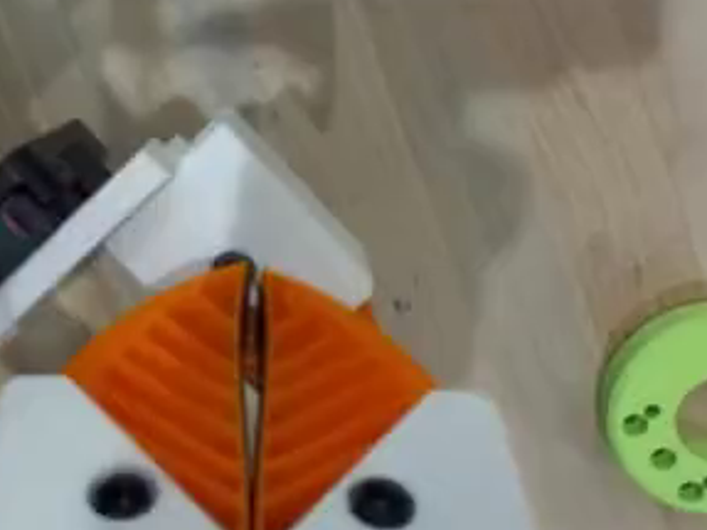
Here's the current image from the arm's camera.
(1) Estimate the true distance between pixel (188, 188) and pixel (570, 242). (in mm)
Solution: 216
(2) distance pixel (422, 124) and pixel (190, 205)
(in mm)
Solution: 181
(3) Tell me how far into the scene pixel (188, 188) sits, measured from the camera. (in mm)
Solution: 197
(4) distance from camera to pixel (570, 242) (mm)?
Solution: 375
(5) Estimate the distance between the camera and pixel (190, 205). (in mm)
Solution: 198
(6) Is pixel (498, 400) or pixel (181, 208) the nearer one?
Solution: pixel (181, 208)
